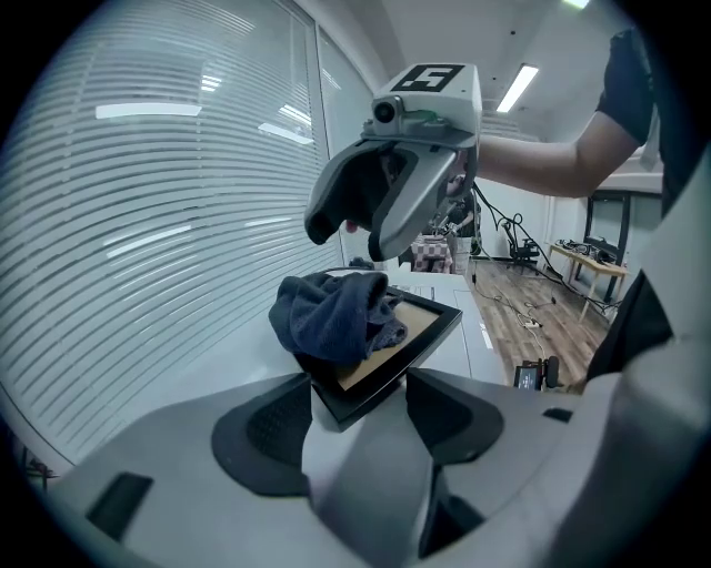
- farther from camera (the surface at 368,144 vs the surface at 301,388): the surface at 368,144
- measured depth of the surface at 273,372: 13.4 cm
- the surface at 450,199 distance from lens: 13.9 cm
